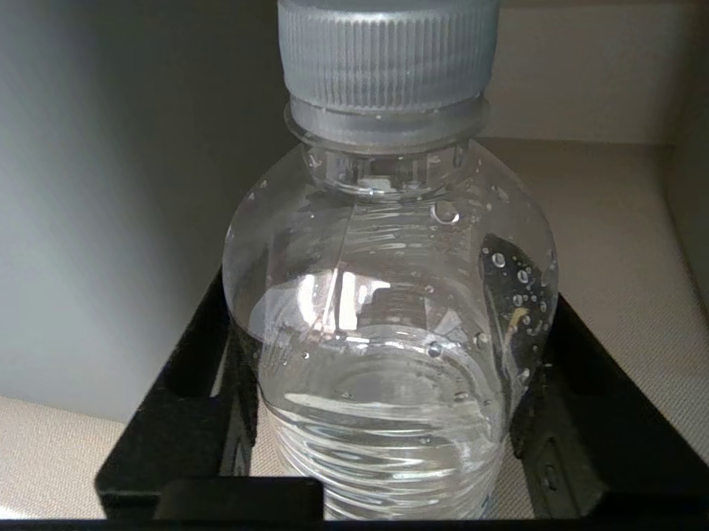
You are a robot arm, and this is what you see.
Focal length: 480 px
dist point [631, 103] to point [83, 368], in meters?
about 0.416m
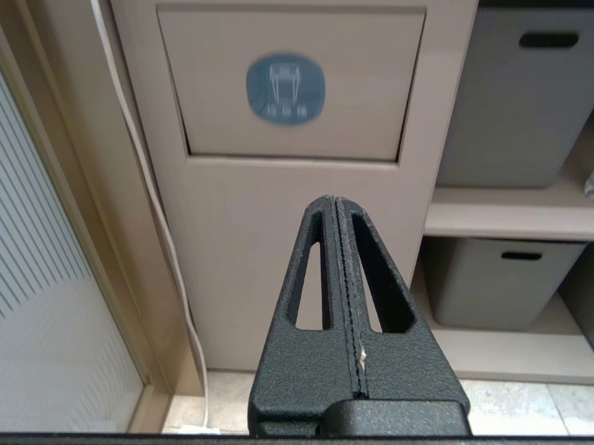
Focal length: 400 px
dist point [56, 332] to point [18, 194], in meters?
about 0.177m
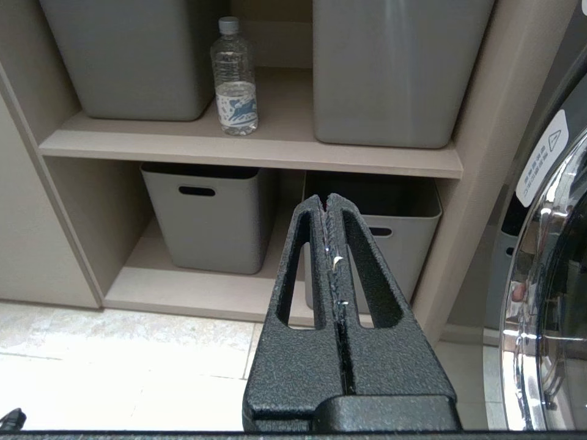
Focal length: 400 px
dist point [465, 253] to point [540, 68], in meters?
about 0.318m
